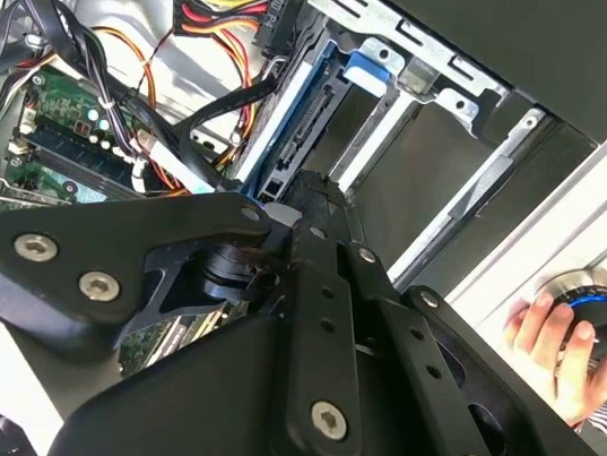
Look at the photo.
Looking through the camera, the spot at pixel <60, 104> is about 31.3 cm away.
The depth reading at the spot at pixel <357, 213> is 33.5 cm.
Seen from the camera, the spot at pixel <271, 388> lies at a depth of 7.0 cm.
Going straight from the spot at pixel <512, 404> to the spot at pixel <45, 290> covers 9.2 cm.
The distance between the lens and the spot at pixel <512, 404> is 9.5 cm.
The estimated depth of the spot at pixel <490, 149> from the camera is 18.0 cm.
